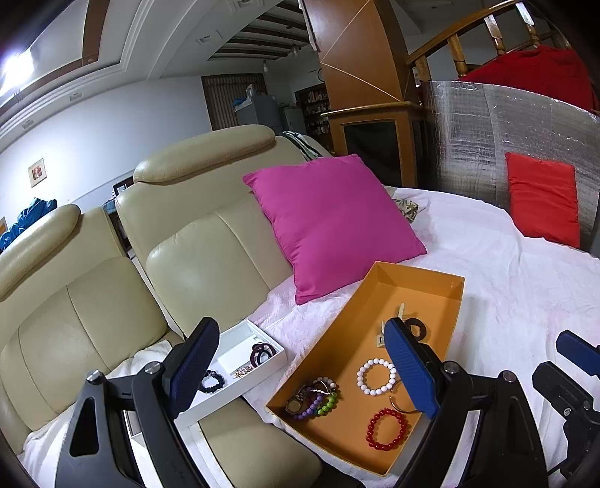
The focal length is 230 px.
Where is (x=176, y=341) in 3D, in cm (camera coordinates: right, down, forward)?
(-34.8, 23.3, 55.1)

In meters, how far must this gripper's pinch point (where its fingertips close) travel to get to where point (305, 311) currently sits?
0.394

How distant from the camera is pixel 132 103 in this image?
7.993ft

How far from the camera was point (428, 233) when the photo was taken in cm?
66.9

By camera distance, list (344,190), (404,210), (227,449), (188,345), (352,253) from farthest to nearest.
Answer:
1. (404,210)
2. (344,190)
3. (352,253)
4. (227,449)
5. (188,345)

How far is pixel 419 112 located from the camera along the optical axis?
841mm

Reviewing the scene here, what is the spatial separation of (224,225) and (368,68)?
0.927 metres

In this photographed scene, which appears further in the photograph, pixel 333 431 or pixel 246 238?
pixel 246 238

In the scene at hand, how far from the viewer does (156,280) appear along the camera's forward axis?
0.489 meters

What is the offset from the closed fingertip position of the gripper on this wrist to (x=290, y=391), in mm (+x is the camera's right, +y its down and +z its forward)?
(-15, 176, 192)

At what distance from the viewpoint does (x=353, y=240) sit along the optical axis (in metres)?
0.522

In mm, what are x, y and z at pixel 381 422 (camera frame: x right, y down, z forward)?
(121, 243, 261)

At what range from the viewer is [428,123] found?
2.838 ft

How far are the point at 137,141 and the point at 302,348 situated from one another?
163.28 inches

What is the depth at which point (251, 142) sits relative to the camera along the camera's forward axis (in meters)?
0.714

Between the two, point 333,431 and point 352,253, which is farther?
point 352,253

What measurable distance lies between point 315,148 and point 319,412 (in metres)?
0.984

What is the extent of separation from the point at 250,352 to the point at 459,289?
445mm

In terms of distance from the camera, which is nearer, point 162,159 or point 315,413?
point 315,413

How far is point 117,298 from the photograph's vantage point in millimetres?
496

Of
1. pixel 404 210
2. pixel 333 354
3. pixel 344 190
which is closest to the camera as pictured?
pixel 333 354

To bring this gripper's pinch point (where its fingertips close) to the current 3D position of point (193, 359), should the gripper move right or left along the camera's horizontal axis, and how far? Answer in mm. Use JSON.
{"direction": "left", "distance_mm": 45}

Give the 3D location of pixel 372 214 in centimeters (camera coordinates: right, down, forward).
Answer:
(18.5, -10.9, 55.8)

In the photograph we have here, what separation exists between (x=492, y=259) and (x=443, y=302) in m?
0.271

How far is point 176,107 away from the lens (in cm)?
307.2

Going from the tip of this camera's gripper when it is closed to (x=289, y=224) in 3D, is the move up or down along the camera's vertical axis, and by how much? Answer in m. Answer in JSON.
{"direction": "up", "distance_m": 0.112}

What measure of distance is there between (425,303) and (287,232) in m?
0.345
